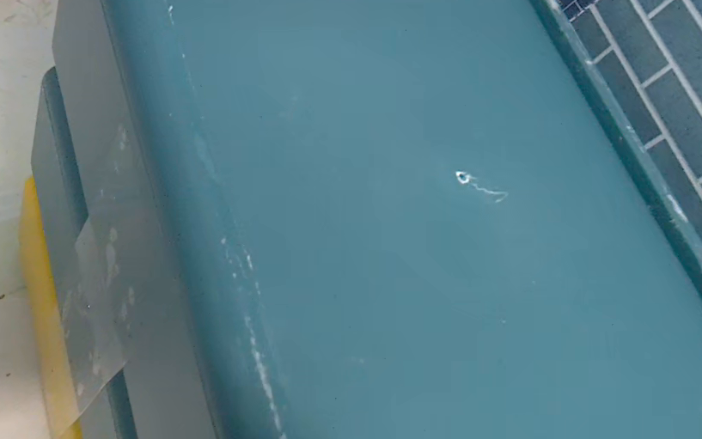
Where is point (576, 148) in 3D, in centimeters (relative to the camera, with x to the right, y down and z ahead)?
(7.4, -2.3, 22.5)

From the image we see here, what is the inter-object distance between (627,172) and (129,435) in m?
0.19

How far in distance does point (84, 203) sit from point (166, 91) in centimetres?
7.7

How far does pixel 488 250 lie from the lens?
0.18 metres

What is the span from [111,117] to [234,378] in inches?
3.13

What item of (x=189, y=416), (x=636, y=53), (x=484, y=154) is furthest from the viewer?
(x=636, y=53)

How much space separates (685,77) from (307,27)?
735 millimetres

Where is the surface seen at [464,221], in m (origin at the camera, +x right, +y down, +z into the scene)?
(0.029, 0.001, 0.176)

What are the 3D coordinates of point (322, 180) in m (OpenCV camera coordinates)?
(-0.009, -0.009, 0.152)

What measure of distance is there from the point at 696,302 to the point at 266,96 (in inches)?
6.16

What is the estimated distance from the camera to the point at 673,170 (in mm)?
806

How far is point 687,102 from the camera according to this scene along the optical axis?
791 mm

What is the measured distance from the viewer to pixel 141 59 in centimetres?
13.7

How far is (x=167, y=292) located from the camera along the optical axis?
128mm

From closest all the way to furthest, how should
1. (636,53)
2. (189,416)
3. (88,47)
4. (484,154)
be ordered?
(189,416) → (88,47) → (484,154) → (636,53)

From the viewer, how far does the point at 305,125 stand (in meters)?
0.16

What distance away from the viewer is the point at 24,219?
0.954 feet

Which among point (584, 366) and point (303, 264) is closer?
point (303, 264)

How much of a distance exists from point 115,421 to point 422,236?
0.358 feet

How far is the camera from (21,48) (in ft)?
1.22

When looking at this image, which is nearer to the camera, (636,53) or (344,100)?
(344,100)

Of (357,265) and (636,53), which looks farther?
(636,53)

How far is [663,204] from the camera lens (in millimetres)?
231
